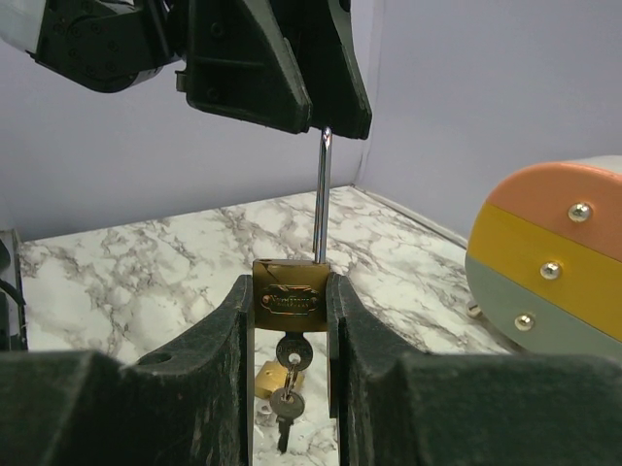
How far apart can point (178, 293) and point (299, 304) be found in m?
0.475

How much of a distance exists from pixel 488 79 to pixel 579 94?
0.516ft

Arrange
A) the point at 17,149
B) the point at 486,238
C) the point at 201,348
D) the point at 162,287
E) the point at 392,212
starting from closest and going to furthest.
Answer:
1. the point at 201,348
2. the point at 486,238
3. the point at 162,287
4. the point at 17,149
5. the point at 392,212

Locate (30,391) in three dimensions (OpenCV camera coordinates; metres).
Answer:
(-0.024, 0.013, 0.032)

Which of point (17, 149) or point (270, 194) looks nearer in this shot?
point (17, 149)

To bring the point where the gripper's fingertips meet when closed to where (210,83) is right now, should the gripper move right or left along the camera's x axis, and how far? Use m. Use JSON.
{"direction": "left", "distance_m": 0.046}

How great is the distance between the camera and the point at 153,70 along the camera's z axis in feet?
0.886

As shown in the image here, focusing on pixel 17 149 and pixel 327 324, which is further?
pixel 17 149

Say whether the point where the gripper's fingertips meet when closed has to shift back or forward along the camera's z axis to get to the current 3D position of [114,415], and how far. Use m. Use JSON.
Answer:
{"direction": "back", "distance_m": 0.117}

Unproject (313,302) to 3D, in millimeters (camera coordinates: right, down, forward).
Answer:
(0, 20, 111)

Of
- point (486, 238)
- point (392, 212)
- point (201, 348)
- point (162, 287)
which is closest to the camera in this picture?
point (201, 348)

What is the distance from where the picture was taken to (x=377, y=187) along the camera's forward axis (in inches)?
38.47

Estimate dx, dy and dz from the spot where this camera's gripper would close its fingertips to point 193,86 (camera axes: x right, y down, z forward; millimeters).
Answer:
(-54, -94, 47)

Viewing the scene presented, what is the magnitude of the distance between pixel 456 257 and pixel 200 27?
0.641m

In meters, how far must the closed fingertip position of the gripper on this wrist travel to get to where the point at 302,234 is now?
0.588

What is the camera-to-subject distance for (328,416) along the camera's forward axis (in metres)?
0.031

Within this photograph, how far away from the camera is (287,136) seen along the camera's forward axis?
862 mm

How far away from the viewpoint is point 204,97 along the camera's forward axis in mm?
198

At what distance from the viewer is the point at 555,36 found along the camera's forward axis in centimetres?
58.8

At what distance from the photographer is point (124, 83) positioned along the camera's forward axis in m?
0.268

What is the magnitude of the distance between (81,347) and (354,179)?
0.760 m

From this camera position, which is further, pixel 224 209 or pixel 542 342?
pixel 224 209

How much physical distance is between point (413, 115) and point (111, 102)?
597 millimetres

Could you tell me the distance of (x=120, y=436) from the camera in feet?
0.099

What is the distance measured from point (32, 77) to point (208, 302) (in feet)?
1.406

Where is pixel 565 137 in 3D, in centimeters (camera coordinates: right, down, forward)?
(40.5, -15.7, 60.7)

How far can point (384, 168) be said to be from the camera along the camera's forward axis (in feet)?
3.098
